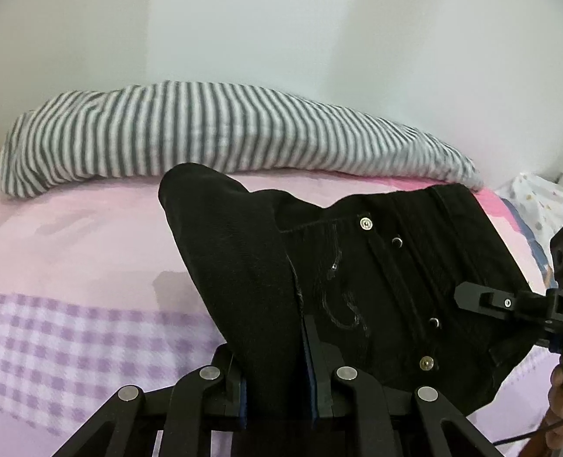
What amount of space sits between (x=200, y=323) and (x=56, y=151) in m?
0.272

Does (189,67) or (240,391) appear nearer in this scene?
(240,391)

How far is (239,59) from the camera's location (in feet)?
1.308

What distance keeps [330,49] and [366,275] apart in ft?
1.430

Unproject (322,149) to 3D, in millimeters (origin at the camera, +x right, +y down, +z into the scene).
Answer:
(56, -110, 361)

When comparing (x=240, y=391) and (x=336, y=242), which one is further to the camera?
(x=336, y=242)

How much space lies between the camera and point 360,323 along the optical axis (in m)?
0.144

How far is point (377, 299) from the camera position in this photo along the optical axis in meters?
0.154

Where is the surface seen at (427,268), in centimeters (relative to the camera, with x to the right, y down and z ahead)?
(10.0, 2.6, 16.5)

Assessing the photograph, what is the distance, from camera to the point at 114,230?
25.6 centimetres

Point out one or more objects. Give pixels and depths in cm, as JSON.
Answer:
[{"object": "black pants", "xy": [363, 288], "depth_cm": 15.7}, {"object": "striped bolster", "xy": [210, 135], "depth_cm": 29.9}, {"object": "bed", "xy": [57, 239], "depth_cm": 22.7}]

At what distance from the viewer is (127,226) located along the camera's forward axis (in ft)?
0.863

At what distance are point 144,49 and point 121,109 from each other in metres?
0.183

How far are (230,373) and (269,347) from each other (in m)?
0.019

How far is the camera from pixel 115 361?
0.567 feet

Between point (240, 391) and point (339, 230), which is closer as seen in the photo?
point (240, 391)

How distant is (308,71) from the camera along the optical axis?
1.430 feet

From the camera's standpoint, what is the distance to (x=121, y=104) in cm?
26.4
